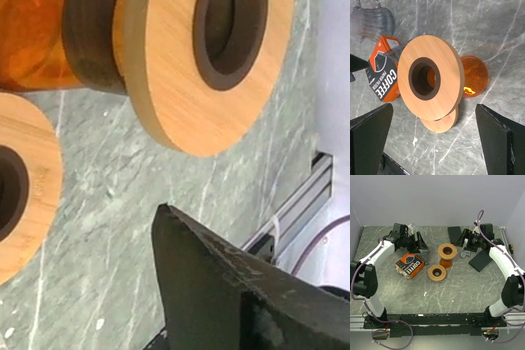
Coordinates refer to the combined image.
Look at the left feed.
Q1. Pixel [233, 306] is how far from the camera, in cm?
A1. 9.3cm

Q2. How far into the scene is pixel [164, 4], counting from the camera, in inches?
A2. 8.0in

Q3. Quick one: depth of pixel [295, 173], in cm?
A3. 77.3cm

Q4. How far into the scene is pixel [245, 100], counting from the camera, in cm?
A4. 27.6cm

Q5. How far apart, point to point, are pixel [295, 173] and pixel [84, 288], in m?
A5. 0.403m

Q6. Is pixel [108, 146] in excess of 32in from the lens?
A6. no

